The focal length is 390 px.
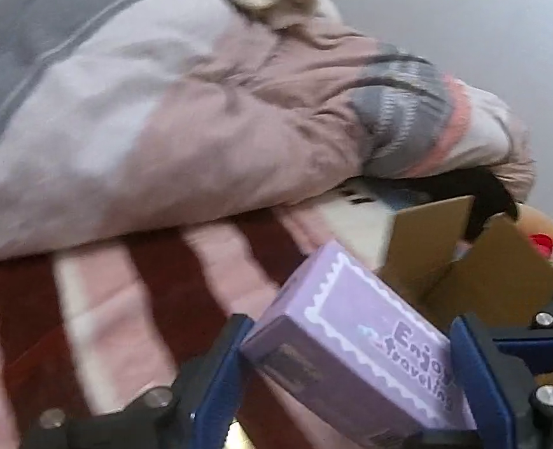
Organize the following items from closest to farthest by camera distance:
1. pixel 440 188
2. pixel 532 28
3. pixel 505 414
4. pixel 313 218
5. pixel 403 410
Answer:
pixel 505 414 → pixel 403 410 → pixel 313 218 → pixel 440 188 → pixel 532 28

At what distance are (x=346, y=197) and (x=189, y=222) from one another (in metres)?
0.28

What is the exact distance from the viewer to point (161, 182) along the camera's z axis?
387 millimetres

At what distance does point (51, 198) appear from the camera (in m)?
0.33

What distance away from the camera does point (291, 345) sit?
9.7cm

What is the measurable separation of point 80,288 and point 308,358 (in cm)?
32.0

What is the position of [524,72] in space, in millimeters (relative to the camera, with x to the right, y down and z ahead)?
(1256, -808, 1627)

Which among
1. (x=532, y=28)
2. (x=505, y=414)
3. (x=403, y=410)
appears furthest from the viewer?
(x=532, y=28)

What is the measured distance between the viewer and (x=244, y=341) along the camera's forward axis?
0.347ft

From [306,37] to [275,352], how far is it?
842 mm

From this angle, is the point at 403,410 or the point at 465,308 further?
the point at 465,308

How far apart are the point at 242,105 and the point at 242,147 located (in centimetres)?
8.2

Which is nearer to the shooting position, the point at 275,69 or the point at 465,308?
the point at 465,308

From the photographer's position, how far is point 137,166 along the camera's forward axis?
1.219 ft

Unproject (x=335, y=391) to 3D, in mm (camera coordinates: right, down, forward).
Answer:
(14, 45, 98)

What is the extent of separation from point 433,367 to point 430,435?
0.89 inches

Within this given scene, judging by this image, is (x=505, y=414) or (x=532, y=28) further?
(x=532, y=28)

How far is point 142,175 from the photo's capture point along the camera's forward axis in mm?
374

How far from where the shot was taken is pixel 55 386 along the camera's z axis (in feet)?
0.86

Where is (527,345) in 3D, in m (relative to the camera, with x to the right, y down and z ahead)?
(0.084, 0.043, 0.109)

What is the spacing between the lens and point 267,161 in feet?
1.54

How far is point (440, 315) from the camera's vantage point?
0.39m

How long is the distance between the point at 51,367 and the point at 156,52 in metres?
0.37
